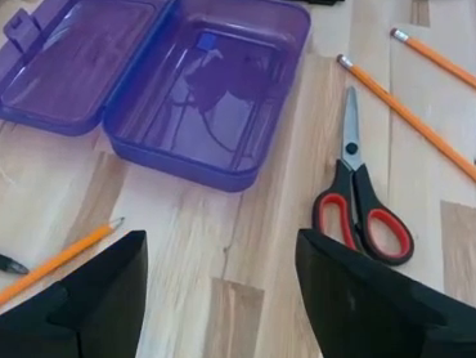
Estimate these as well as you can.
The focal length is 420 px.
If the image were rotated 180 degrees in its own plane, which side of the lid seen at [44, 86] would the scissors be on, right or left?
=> Left
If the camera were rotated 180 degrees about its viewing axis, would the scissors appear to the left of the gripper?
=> Yes
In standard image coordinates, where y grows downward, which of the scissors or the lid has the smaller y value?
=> The lid
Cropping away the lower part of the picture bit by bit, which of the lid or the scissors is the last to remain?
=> The lid
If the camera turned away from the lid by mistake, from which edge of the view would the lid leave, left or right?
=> Left
